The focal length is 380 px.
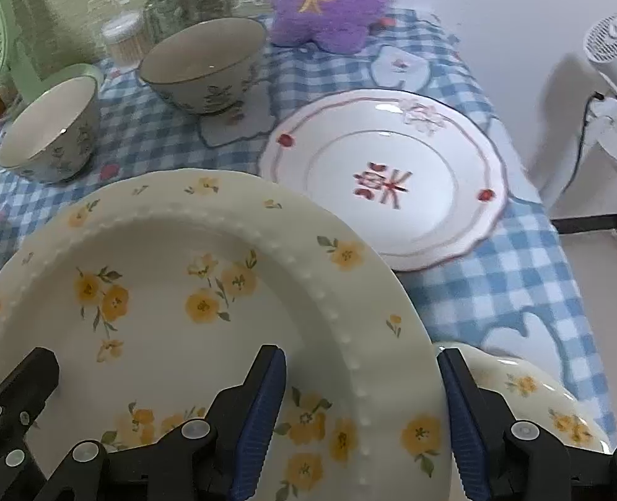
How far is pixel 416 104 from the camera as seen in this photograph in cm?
29.7

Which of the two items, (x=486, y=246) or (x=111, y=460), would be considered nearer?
(x=111, y=460)

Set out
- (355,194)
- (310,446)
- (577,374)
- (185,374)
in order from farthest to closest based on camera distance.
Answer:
(355,194) → (577,374) → (185,374) → (310,446)

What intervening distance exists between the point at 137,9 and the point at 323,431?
0.571 metres

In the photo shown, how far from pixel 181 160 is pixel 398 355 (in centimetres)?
29.1

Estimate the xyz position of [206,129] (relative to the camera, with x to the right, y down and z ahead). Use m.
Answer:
(-0.101, -0.116, 0.349)

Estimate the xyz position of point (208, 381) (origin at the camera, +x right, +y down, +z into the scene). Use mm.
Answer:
(-38, 48, 132)

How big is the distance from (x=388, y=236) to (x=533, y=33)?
51.2 cm

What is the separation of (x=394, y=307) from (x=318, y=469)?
5.6 centimetres

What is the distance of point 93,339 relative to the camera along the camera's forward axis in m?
0.143

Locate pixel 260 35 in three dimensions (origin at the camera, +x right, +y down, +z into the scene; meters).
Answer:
(-0.050, -0.200, 0.316)

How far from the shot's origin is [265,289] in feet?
0.435

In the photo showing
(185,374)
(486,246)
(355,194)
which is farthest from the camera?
(355,194)

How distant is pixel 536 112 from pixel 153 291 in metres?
0.757

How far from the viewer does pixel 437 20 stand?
0.445 meters

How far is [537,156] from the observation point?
737 millimetres

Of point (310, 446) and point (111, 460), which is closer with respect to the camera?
point (111, 460)

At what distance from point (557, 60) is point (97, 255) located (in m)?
0.731

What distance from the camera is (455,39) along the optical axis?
498 millimetres

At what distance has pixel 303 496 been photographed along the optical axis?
0.331 feet

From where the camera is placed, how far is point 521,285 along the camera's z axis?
232mm

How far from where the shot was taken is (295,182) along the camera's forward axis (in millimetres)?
279
